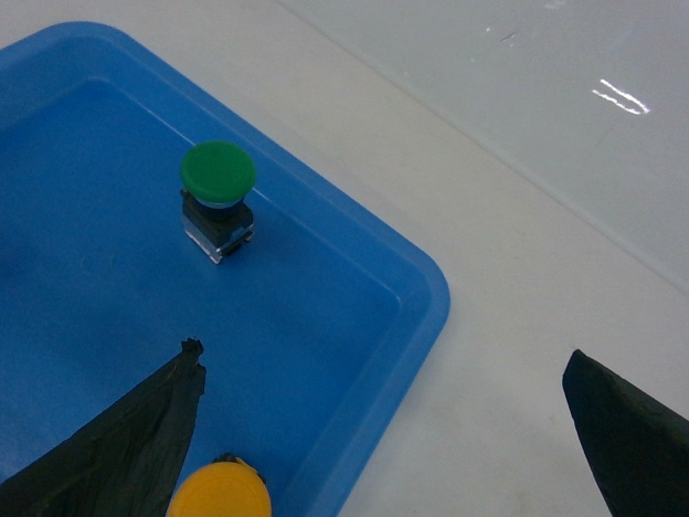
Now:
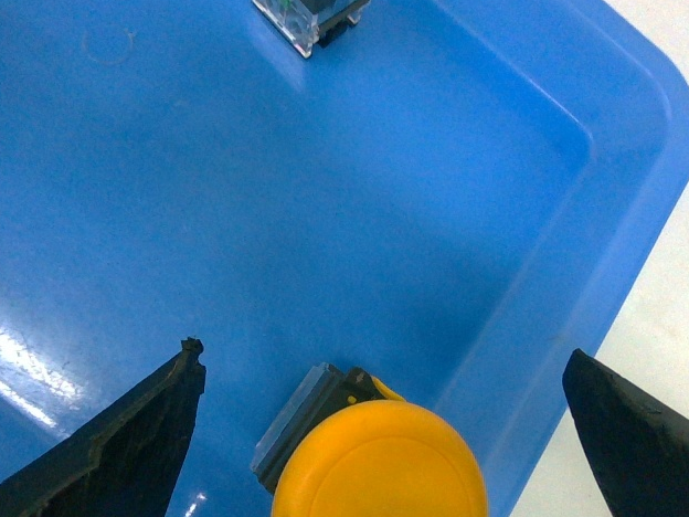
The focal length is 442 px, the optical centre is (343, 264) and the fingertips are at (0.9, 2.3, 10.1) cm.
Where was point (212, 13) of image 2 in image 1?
[161, 242]
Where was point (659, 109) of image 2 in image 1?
[426, 286]
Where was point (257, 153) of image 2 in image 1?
[185, 322]
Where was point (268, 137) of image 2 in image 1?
[192, 313]
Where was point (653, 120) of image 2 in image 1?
[424, 292]
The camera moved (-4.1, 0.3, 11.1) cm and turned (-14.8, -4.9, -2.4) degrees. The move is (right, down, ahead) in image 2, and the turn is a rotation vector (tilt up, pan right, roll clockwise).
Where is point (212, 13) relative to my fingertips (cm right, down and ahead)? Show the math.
Match in image 1: (161, 242)
Lens distortion: small
Corrected for the turn = (161, 242) rotated by (14.8, 4.9, 2.4) degrees = (200, 119)
Disparity in y = 119 - 13 = 106 px
Pixels from centre = 119 - 264 = -145 px
Depth = (focal length * move down - pixels from centre * move ahead) / disparity = (442 * 0.3 - (-145) * 11.1) / 106 = (132.6 - (-1609.5)) / 106 = 1742.1 / 106 = 16.4 cm
Right of the camera = (x - centre x) * depth / focal length = (212 - 343) * 16.4 / 442 = -4.9 cm
Down from the camera = (y - centre y) * depth / focal length = (13 - 264) * 16.4 / 442 = -9.3 cm
From the fingertips = (right, down, depth) - fingertips = (-4.9, -9.3, 16.4) - (0.9, 2.3, 10.1) = (-5.8, -11.6, 6.3) cm
Is that point where the fingertips would close? no
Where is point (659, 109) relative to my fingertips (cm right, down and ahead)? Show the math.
Match in image 1: (426, 286)
Lens distortion: small
Corrected for the turn = (426, 286) rotated by (14.8, 4.9, 2.4) degrees = (470, 174)
Disparity in x = 470 - 659 = -189 px
Pixels from centre = 470 - 343 = 127 px
Depth = (focal length * move right - pixels from centre * move ahead) / disparity = (442 * (-4.1) - 127 * 11.1) / (-189) = (-1812.2 - 1409.7) / (-189) = -3221.9 / (-189) = 17.0 cm
Right of the camera: about 12.4 cm
Down from the camera: about -6.0 cm
From the fingertips = (right, down, depth) - fingertips = (12.4, -6.0, 17.0) - (0.9, 2.3, 10.1) = (11.5, -8.3, 6.9) cm
Is that point where the fingertips would close? no
